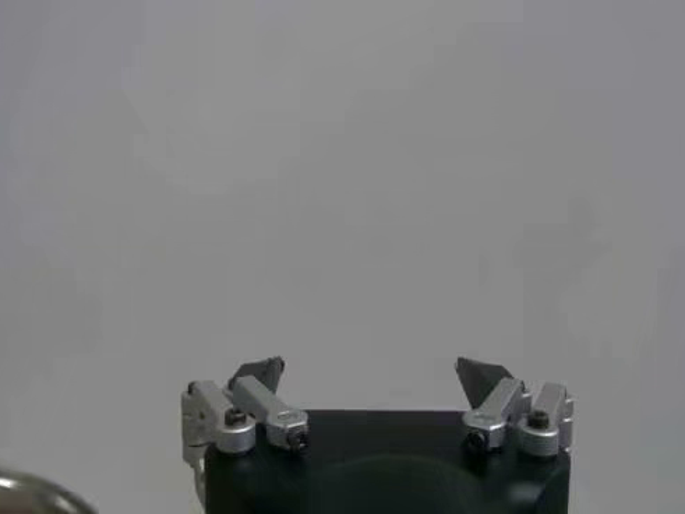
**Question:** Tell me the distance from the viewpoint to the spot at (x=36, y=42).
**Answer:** The camera is 800 mm from the spot at (x=36, y=42).

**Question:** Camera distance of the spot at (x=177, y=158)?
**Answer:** It's roughly 621 mm from the lens.

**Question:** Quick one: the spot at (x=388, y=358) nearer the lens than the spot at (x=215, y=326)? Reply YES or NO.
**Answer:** YES

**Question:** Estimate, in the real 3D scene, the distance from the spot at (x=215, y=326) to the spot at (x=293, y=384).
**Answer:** Straight line: 128 mm.

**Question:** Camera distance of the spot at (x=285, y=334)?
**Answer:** Looks like 511 mm.

